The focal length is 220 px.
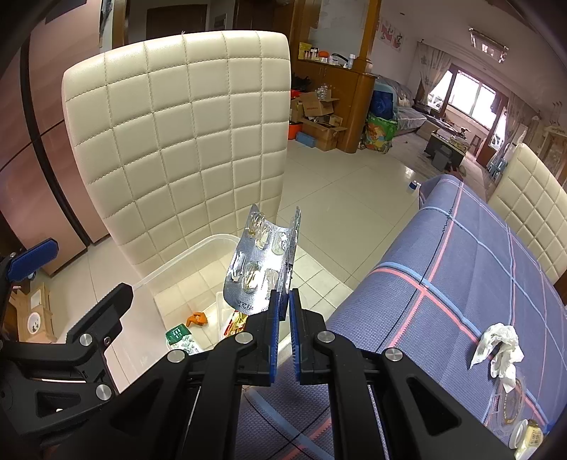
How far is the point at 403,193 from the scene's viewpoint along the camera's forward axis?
5.627 feet

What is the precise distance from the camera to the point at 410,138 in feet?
9.647

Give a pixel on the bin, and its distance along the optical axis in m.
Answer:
(184, 262), 0.344 m

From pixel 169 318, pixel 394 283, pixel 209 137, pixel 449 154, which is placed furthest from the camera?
pixel 449 154

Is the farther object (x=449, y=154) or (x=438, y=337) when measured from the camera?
(x=449, y=154)

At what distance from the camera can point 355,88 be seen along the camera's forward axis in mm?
1572

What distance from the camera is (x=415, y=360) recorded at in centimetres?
12.8

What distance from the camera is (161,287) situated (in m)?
0.344

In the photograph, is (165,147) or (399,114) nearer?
(165,147)

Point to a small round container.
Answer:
(529, 433)

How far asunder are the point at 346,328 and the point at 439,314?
96mm

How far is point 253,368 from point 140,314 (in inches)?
15.03

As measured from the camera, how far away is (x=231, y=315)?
0.399m

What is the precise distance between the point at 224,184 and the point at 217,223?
0.312 ft

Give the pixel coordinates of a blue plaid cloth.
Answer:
[478, 276]

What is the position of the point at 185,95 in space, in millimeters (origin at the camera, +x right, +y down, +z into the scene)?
(-146, -216, 247)

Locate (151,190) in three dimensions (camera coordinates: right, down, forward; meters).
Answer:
(-0.211, -0.080, 0.297)

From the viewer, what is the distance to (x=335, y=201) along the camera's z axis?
1.491 m

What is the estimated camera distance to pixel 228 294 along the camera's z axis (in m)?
0.129

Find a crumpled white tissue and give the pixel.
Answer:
[509, 342]

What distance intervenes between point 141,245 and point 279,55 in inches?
16.67
